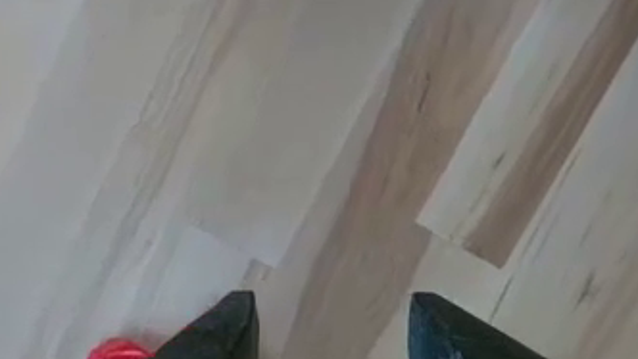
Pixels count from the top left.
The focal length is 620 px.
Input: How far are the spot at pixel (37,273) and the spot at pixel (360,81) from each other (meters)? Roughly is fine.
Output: 0.18 m
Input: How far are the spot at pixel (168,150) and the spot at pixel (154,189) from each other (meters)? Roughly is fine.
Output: 0.02 m
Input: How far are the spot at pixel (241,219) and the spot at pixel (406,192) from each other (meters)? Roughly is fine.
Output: 0.08 m
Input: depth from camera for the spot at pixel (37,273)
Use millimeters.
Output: 287 mm
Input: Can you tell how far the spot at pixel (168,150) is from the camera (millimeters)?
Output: 283 mm
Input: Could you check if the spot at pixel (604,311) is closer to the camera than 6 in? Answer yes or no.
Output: no
